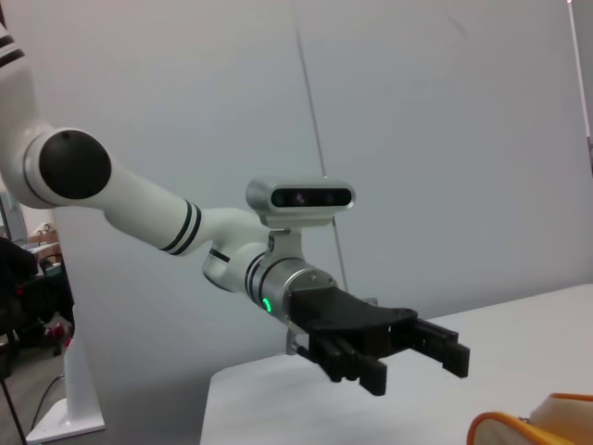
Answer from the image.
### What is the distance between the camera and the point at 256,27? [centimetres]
82 centimetres

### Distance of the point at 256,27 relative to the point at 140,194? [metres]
0.40 metres

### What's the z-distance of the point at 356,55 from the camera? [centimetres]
85 centimetres

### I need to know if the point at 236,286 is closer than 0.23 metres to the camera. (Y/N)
N

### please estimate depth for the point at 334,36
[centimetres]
84 centimetres

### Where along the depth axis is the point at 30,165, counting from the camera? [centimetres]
47 centimetres

